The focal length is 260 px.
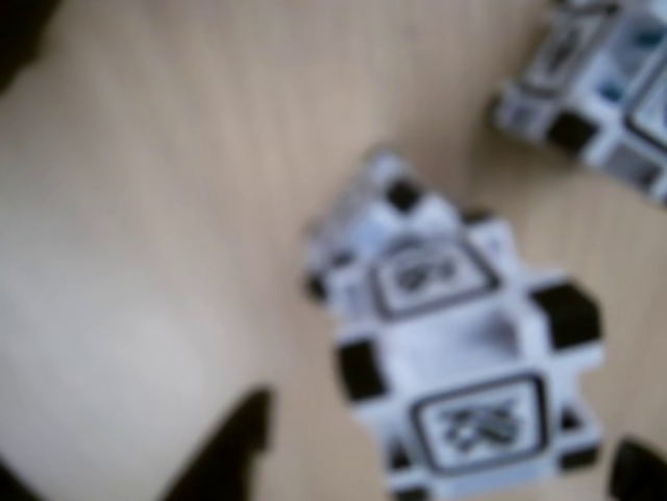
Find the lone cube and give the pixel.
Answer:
(604, 85)

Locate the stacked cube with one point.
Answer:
(459,346)

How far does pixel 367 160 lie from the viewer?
0.432 ft
